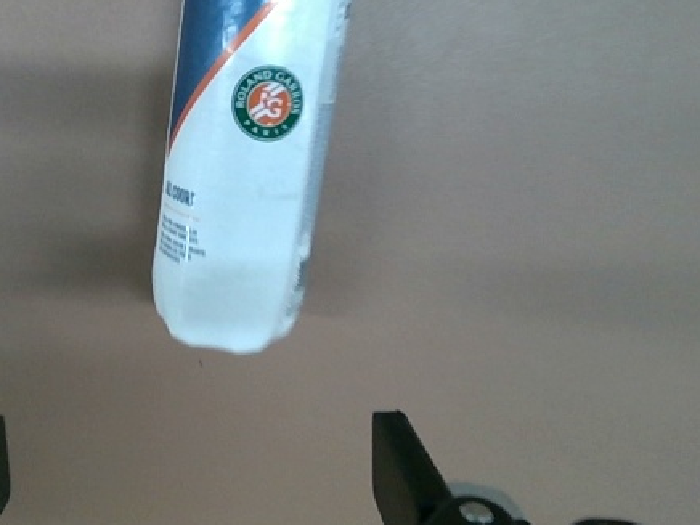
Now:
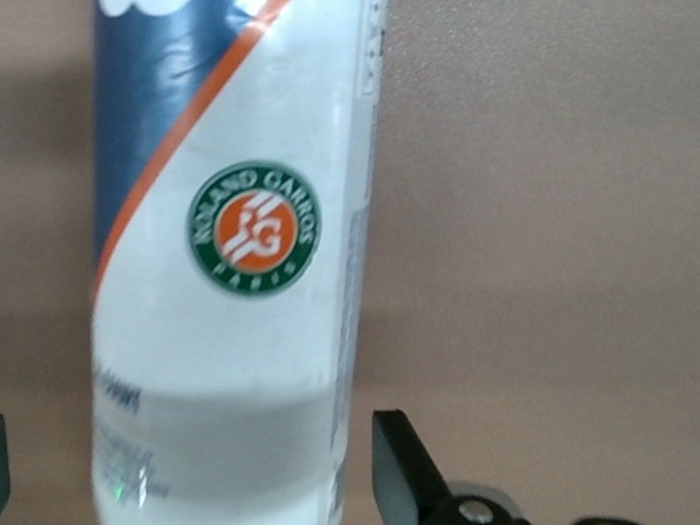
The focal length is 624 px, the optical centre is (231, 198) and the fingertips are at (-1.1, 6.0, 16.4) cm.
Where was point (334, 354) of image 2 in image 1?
[304, 184]
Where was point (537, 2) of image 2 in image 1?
out of view
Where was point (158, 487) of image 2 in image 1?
[199, 250]
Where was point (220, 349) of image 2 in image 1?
[242, 168]
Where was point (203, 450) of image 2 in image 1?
[227, 228]
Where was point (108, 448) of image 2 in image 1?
[168, 235]
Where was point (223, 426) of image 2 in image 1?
[240, 214]
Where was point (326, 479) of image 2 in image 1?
[294, 261]
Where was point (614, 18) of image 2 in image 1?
[500, 13]
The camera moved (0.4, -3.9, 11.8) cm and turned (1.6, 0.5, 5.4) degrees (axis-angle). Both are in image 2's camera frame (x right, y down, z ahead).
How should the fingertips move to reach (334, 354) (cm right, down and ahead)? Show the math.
In image 1: (304, 184)
Lens distortion: small
With the camera's turn undone = (304, 184) rotated by (-1.6, -0.5, -5.4) degrees = (298, 195)
Disparity in y = 195 - 354 = -159 px
Pixels from centre = 195 - 198 = -3 px
Depth = (focal length * move down - pixels from centre * move ahead) / disparity = (624 * (-3.9) - (-3) * 11.8) / (-159) = (-2433.6 - (-35.4)) / (-159) = -2398.2 / (-159) = 15.1 cm
Right of the camera = (x - centre x) * depth / focal length = (334 - 231) * 15.1 / 624 = 2.5 cm
Down from the camera = (y - centre y) * depth / focal length = (354 - 198) * 15.1 / 624 = 3.8 cm
Offset = (right, down, depth) - fingertips = (2.5, 3.8, 15.1) - (-1.1, 6.0, 16.4) = (3.6, -2.2, -1.3) cm
If I closed now, would that point be between the fingertips? no
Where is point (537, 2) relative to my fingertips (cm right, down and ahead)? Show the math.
In image 1: out of view, so can't triangulate
Estimated depth: about 18.3 cm
Right of the camera = (x - centre x) * depth / focal length = (537 - 231) * 18.3 / 624 = 9.0 cm
Down from the camera = (y - centre y) * depth / focal length = (2 - 198) * 18.3 / 624 = -5.7 cm
Offset = (right, down, depth) - fingertips = (9.0, -5.7, 18.3) - (-1.1, 6.0, 16.4) = (10.1, -11.7, 1.9) cm
If I closed now, would that point be between the fingertips? no
